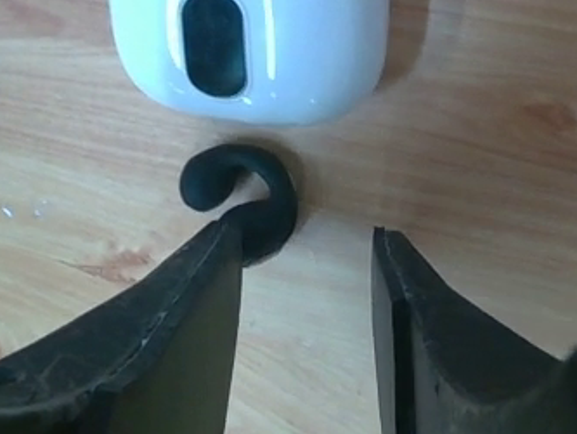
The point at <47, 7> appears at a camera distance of 169 millimetres.
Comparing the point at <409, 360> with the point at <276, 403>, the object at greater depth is the point at <276, 403>.
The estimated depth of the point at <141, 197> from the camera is 180 millimetres.
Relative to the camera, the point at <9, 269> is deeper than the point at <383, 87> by 66 millimetres.
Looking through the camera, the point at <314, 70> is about 124 millimetres away.
